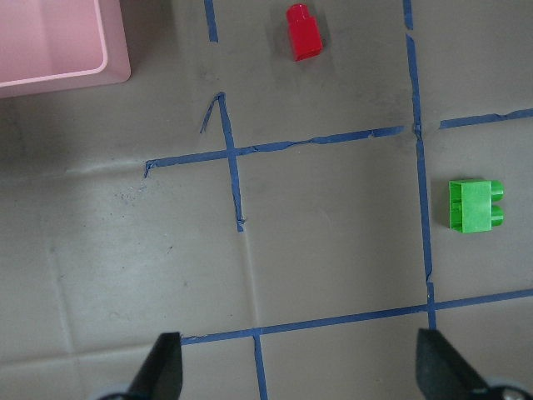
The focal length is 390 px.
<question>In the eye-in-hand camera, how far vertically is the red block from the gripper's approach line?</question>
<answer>up: 22.0 cm</answer>
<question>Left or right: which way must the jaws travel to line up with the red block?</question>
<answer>right</answer>
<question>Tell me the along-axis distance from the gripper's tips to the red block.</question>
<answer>30.2 cm</answer>
